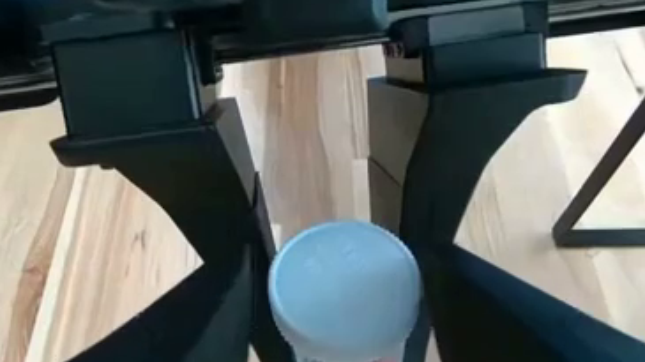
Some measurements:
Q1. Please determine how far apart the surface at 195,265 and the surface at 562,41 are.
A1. ~0.313 meters

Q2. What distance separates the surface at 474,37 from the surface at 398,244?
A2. Close to 0.045 meters.

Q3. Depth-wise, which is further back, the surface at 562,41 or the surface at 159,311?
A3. It would be the surface at 562,41.

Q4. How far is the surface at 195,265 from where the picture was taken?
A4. About 0.324 meters from the camera.

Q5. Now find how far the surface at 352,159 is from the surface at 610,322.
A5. Roughly 0.170 meters in a straight line.

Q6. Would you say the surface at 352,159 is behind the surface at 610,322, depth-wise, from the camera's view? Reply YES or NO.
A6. YES

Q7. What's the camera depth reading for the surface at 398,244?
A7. Looks like 0.103 meters.

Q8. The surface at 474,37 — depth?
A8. Depth: 0.116 meters.

